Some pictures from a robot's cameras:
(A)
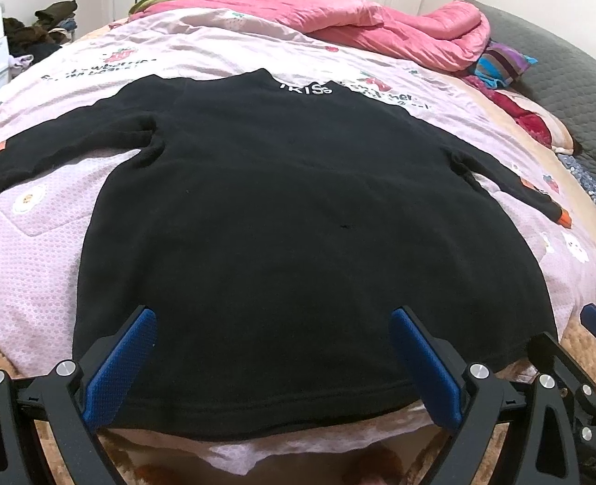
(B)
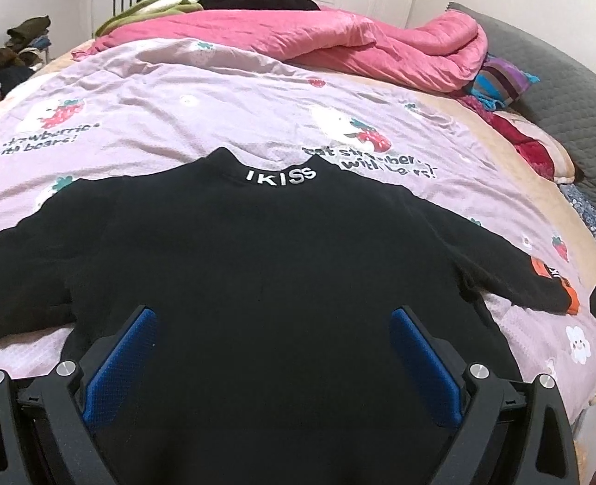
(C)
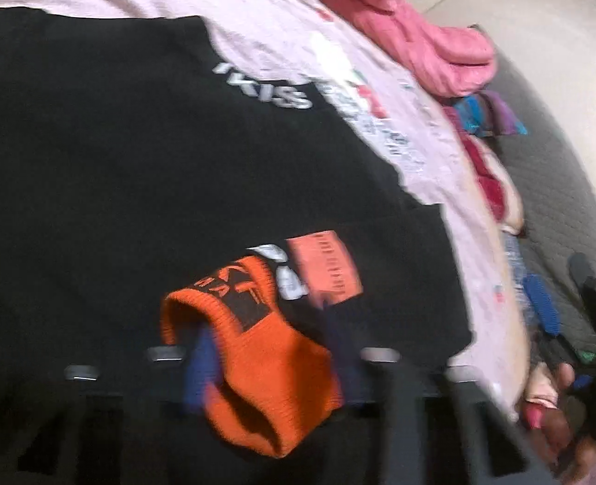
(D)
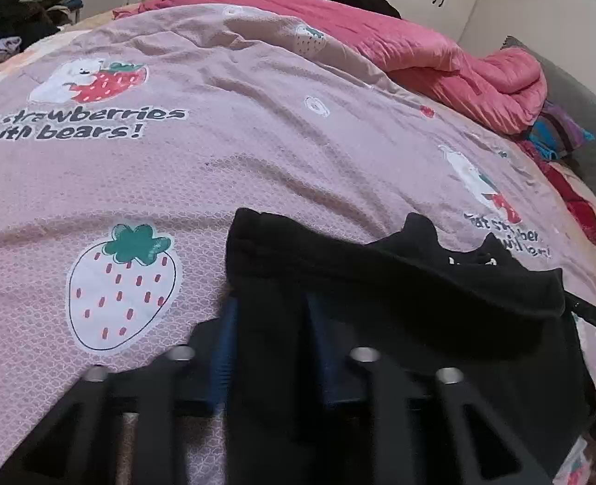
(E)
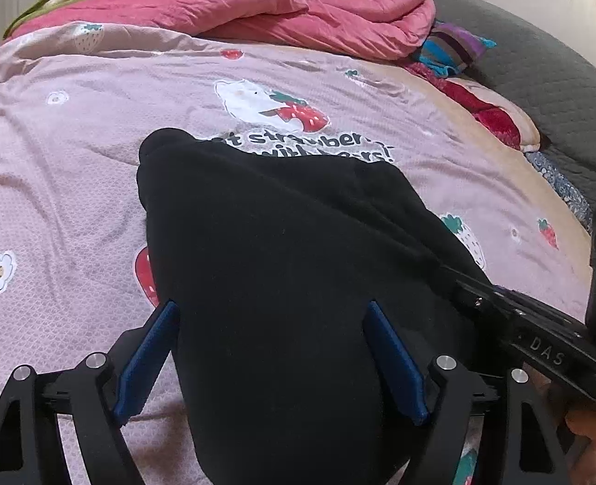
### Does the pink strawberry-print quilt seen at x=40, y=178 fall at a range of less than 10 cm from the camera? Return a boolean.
False

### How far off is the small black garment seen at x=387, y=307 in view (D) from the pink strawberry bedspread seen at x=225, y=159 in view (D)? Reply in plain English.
Just about 15.1 cm.

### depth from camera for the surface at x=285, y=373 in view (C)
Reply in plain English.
It's about 9.4 cm away.

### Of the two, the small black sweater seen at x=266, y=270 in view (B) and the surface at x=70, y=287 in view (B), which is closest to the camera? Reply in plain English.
The surface at x=70, y=287 in view (B) is the nearer one.

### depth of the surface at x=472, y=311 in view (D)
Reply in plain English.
Looks like 15.1 cm.

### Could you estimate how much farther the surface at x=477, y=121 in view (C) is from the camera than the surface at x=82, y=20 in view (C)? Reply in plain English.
Close to 96.1 cm.

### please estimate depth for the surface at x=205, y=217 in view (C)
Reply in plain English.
Looks like 12.7 cm.

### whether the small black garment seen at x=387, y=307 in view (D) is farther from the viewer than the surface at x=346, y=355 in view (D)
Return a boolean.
True

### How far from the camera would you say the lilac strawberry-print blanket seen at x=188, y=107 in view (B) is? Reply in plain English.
I'd estimate 41.2 cm.

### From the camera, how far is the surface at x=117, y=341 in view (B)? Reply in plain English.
Estimated at 7.9 cm.

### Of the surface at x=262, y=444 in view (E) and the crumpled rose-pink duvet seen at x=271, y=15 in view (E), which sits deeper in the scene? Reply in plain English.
The crumpled rose-pink duvet seen at x=271, y=15 in view (E), I'd say.

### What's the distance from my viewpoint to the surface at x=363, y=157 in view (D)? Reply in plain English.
27.8 cm, roughly.

